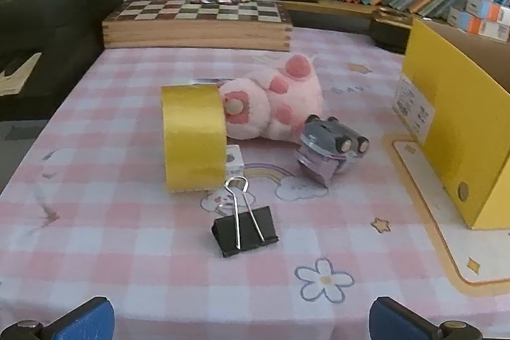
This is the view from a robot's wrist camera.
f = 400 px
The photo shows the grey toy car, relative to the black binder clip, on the right.
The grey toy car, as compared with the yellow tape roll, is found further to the right in the image.
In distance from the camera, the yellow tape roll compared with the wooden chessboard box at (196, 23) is closer.
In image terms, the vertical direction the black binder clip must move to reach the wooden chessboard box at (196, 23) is up.
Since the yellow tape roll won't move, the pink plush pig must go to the left in the image to meet it.
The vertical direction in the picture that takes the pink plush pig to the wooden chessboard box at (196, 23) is up.
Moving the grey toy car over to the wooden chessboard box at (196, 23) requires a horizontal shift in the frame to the left.
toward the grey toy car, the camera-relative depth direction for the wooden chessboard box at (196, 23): closer
